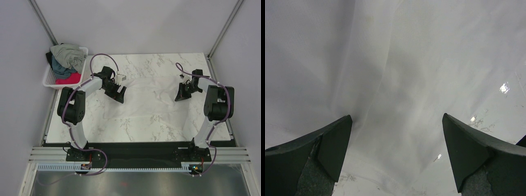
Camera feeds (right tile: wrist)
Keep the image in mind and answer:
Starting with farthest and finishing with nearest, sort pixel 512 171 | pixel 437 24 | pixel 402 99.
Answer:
pixel 402 99 > pixel 437 24 > pixel 512 171

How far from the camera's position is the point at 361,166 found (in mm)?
199

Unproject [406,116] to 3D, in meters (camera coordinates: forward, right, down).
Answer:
(0.191, 0.011, 0.021)

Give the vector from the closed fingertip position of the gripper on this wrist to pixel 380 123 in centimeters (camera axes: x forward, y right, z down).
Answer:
(3.3, -1.8, 1.0)

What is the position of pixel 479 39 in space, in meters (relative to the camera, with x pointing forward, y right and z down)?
(0.182, 0.094, -0.067)

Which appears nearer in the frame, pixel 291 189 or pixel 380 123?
pixel 291 189

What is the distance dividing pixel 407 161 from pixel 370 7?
192 millimetres

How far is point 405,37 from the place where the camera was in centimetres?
15.3

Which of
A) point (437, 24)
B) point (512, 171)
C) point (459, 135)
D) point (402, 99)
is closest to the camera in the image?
point (512, 171)

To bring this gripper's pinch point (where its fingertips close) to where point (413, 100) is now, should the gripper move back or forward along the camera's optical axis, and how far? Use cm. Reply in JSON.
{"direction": "forward", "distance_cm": 3.6}

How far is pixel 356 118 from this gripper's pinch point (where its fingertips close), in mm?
46

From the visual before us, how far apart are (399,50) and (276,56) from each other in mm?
103

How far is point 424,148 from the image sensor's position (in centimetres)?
22.3

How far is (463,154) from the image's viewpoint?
102 millimetres

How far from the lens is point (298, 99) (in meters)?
0.143

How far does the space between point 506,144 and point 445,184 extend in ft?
0.779

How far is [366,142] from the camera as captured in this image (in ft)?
0.614

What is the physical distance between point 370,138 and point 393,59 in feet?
0.307

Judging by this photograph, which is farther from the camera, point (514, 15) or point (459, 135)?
point (514, 15)

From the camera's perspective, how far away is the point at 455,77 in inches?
7.53

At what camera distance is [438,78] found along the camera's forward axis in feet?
0.605

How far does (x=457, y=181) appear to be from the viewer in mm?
114

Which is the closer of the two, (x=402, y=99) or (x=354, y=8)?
(x=354, y=8)

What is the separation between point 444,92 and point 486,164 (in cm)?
12.7

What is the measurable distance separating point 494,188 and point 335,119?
14.2 cm

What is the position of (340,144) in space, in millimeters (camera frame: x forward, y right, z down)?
(121, -44, 35)

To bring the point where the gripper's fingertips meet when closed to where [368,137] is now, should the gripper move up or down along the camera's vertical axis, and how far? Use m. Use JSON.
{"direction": "down", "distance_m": 0.026}
